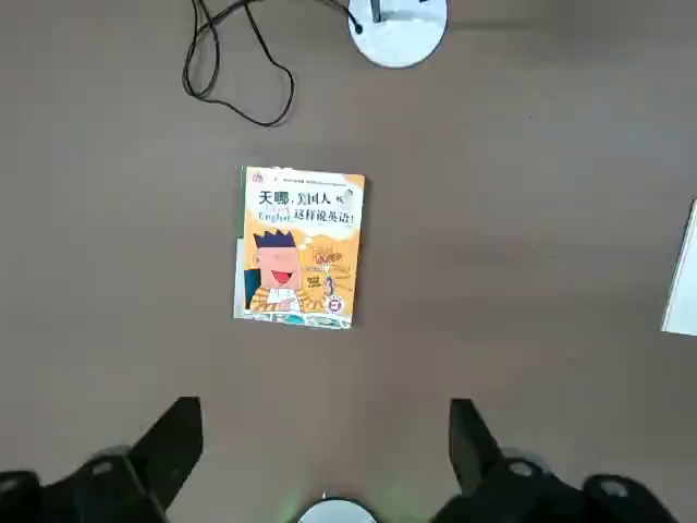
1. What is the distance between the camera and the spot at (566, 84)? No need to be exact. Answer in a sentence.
The spot at (566, 84) lies at roughly 24 inches from the camera.
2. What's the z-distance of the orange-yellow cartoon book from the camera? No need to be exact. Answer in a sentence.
Measured from the camera, the orange-yellow cartoon book is 26 inches away.
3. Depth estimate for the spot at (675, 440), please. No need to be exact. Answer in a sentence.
The spot at (675, 440) has a depth from the camera of 28 inches.
